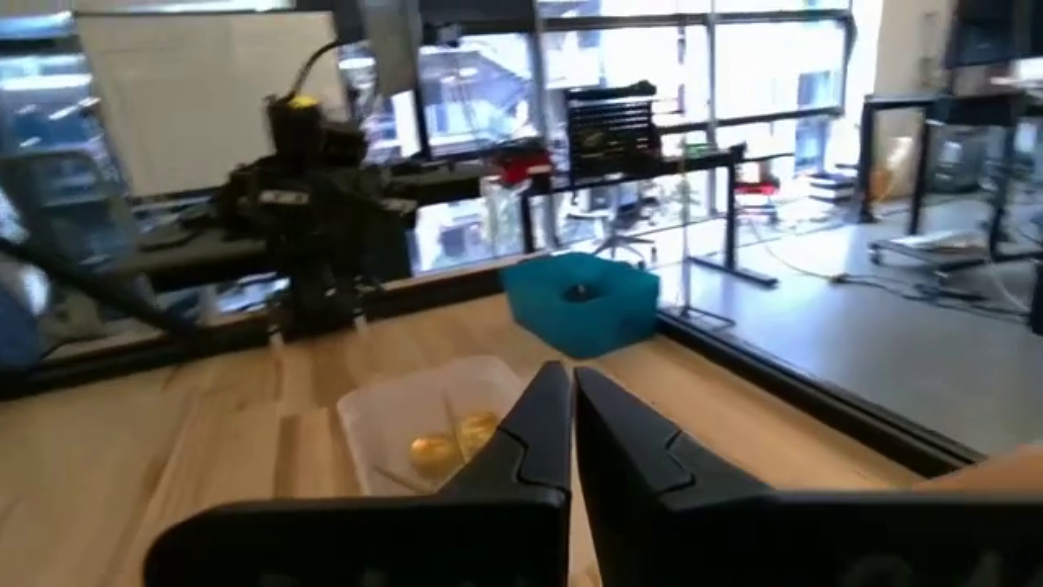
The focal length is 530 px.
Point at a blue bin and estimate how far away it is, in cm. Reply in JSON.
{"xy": [589, 320], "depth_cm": 54.9}
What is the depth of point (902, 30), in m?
4.44
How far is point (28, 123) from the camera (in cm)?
277.1
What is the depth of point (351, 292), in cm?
74.9
